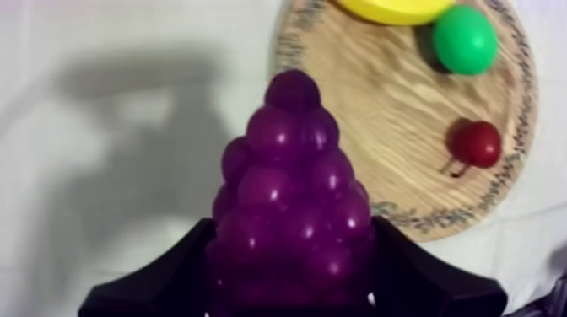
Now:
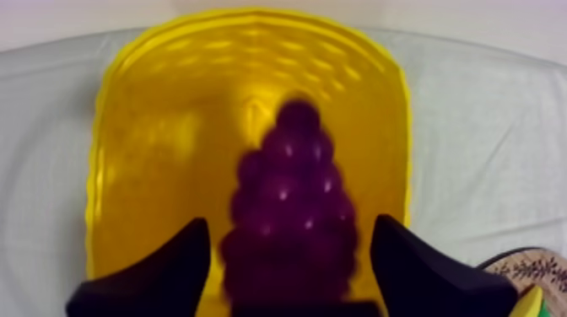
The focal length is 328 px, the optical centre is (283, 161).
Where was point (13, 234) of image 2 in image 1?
out of view
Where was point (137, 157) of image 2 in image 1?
out of view
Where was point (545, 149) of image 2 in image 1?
out of view
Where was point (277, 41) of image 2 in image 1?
out of view
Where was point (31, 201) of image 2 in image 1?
out of view
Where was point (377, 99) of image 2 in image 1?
out of view
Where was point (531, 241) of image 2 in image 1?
out of view
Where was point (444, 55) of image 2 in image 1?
out of view
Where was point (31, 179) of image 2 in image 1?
out of view
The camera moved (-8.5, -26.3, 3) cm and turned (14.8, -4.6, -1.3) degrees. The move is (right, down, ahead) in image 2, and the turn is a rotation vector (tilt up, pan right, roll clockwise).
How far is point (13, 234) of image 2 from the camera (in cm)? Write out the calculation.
Same point in image 1: out of view, so can't triangulate
Depth ≈ 26.7 cm
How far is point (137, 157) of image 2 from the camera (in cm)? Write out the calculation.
Same point in image 1: out of view, so can't triangulate
Depth ≈ 22.5 cm
